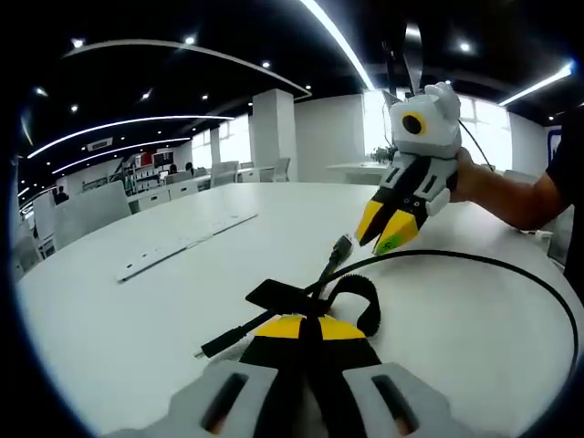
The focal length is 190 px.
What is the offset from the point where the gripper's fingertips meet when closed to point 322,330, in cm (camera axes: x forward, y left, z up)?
(-3.8, -1.1, -0.3)

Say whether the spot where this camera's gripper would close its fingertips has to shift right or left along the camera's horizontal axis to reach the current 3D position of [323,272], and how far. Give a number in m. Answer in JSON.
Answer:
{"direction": "right", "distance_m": 0.020}

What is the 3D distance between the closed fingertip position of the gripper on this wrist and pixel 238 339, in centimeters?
5.1

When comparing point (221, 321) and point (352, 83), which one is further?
point (352, 83)

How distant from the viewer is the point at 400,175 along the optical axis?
0.644ft

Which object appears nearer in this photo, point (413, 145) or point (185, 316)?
point (185, 316)

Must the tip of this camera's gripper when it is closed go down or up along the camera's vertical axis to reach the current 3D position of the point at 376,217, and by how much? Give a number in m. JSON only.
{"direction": "up", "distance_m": 0.057}

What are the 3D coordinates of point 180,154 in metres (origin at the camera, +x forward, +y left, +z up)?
(5.742, 4.682, 2.606)

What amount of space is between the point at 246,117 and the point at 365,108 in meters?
3.36

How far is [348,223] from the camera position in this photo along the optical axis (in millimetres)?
315

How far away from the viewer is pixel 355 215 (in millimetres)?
348

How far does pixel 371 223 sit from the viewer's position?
18.9 centimetres

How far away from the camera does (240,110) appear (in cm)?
476.8

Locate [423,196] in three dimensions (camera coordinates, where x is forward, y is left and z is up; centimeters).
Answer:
(16.1, -11.6, 2.7)

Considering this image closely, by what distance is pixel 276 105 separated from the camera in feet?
12.32

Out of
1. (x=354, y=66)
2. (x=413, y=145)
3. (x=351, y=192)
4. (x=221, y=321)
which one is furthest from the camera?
(x=354, y=66)

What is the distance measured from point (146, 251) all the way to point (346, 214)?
370mm

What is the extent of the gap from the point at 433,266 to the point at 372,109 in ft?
15.95

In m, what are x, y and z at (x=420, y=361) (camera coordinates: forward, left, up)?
(0.079, -0.070, -0.084)

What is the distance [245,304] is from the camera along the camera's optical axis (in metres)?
0.15

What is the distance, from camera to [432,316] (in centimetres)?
11.1

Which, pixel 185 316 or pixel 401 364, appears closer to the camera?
pixel 401 364

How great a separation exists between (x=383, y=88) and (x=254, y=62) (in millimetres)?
2891

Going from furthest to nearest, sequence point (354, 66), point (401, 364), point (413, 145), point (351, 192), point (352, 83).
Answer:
point (352, 83) > point (354, 66) > point (351, 192) > point (413, 145) > point (401, 364)

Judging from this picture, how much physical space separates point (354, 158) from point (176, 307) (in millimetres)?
5005

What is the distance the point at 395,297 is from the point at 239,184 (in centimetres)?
95.6

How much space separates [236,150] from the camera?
5294 mm
